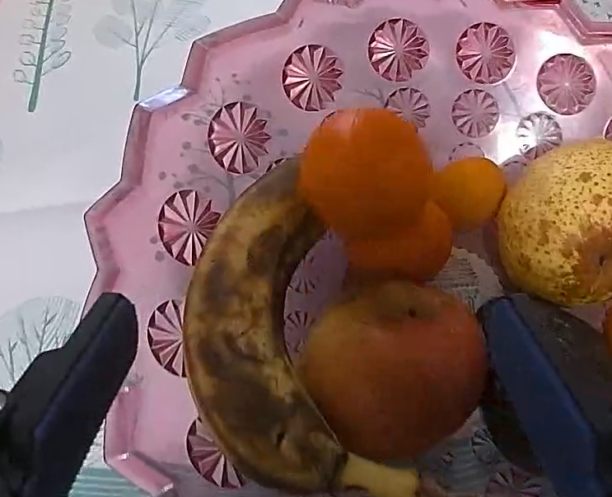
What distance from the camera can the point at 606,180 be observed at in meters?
0.165

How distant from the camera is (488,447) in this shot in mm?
193

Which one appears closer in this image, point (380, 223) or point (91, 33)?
point (380, 223)

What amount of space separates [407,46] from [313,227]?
0.101 meters

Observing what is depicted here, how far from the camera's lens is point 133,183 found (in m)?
0.180

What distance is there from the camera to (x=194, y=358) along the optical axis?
0.158 metres

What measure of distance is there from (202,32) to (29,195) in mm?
140

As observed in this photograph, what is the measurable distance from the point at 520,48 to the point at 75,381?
228mm

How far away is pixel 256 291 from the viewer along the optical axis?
0.553 feet

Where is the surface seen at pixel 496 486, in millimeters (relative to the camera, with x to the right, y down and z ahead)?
(75, 98, 178)

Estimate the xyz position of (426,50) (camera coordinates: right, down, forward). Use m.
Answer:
(0.057, -0.091, 0.221)

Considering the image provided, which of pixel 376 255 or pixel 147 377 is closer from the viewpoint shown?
pixel 147 377

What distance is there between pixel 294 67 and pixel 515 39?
108 mm

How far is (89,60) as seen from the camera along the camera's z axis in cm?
27.6

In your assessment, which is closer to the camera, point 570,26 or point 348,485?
point 348,485

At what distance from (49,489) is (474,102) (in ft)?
0.753

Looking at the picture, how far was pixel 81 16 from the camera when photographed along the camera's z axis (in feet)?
0.944

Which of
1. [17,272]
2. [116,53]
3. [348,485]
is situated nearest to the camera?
[348,485]

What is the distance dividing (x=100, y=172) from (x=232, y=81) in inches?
3.87

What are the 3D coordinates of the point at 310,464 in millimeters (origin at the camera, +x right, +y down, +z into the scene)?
(1, 66, 145)

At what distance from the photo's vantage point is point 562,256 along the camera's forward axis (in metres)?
0.171

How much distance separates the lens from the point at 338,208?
0.556ft

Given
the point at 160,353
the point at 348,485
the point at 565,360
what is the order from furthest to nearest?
the point at 160,353, the point at 348,485, the point at 565,360
